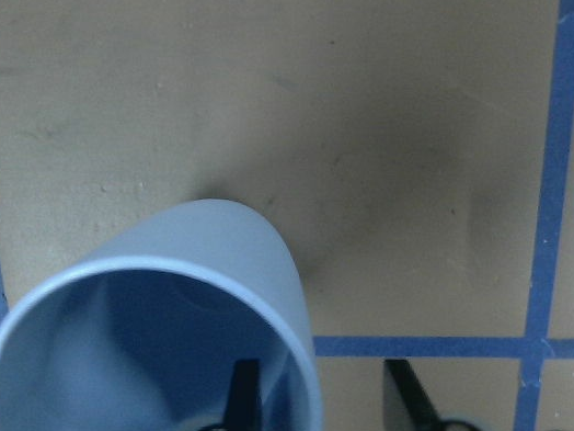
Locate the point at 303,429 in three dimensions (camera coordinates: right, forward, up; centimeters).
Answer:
(0.4, 12.3, -5.1)

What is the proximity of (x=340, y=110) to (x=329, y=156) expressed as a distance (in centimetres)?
1.8

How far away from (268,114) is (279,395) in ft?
0.341

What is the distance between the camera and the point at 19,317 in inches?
4.37

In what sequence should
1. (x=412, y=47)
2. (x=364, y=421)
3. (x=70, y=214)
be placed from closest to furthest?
(x=412, y=47)
(x=70, y=214)
(x=364, y=421)

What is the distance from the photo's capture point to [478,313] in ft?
0.718

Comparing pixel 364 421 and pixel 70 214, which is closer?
pixel 70 214

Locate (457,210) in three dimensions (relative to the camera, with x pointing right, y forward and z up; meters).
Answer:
(0.069, 0.207, 0.002)

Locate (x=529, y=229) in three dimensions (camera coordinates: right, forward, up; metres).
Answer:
(0.099, 0.208, -0.006)

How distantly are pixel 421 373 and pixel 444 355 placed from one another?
0.013m

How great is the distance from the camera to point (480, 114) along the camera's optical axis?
197mm

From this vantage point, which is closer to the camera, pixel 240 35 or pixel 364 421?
pixel 240 35

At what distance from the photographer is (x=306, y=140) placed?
0.202m

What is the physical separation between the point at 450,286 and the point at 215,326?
0.100m

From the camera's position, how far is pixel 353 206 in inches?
8.20

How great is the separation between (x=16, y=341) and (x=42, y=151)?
0.112 meters

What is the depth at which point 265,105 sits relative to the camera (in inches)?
7.81

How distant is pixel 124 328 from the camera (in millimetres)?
173

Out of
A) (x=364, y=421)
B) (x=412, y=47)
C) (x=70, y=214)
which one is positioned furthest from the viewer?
(x=364, y=421)

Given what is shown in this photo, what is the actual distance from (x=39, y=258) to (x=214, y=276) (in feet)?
0.478

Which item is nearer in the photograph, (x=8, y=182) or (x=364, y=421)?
(x=8, y=182)

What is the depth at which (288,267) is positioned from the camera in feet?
0.544

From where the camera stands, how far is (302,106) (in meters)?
0.198
